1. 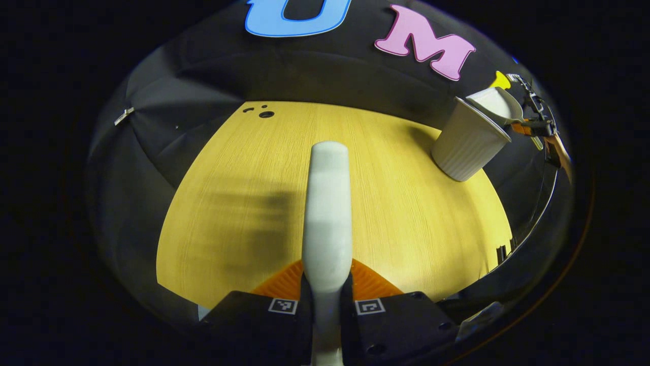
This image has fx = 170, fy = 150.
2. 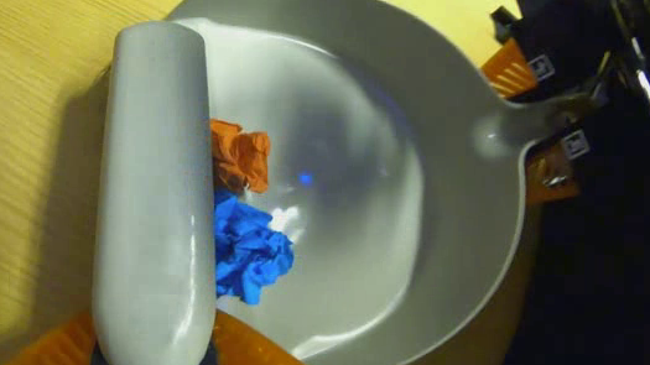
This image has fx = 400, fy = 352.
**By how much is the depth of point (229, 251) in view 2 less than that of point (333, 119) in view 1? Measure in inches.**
14.4

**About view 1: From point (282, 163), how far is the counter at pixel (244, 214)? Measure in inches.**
6.2

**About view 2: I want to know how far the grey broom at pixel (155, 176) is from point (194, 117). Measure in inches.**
1.1

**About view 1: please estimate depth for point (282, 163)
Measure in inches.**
14.4

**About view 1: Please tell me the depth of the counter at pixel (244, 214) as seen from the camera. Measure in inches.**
10.9

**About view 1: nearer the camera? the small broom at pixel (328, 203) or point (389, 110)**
small broom at pixel (328, 203)

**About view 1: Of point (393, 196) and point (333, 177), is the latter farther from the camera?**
no

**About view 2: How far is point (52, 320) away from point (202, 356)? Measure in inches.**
3.0

